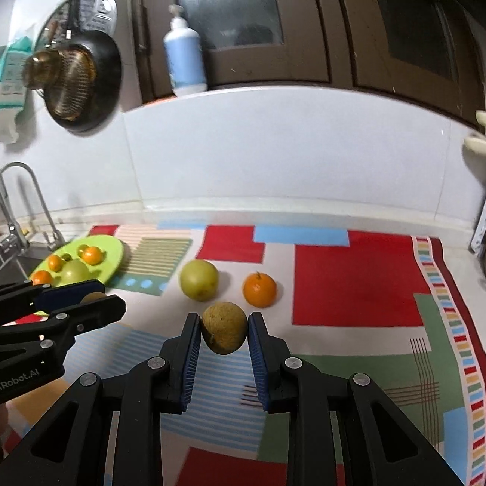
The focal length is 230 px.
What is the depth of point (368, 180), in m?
0.311
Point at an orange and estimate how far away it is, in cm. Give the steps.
Location: (258, 286)
Edge pixels: (242, 290), (276, 290)
Size in the image = 276 − 242 = 34 px
Physical size ≈ 3.9 cm
Distance from the camera = focal length × physical size ÷ size in the image = 230 × 3.9 ÷ 34 = 26.4 cm
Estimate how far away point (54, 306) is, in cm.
13.5
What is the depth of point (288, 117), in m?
0.291
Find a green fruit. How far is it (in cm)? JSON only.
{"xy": [76, 270], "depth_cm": 29.6}
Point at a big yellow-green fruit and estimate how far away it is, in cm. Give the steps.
Location: (198, 277)
Edge pixels: (198, 259), (198, 301)
Size in the image = 301 − 259 = 42 px
Physical size ≈ 5.0 cm
Distance from the camera = focal length × physical size ÷ size in the image = 230 × 5.0 ÷ 42 = 27.4 cm
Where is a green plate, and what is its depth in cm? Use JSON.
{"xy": [111, 245], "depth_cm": 39.9}
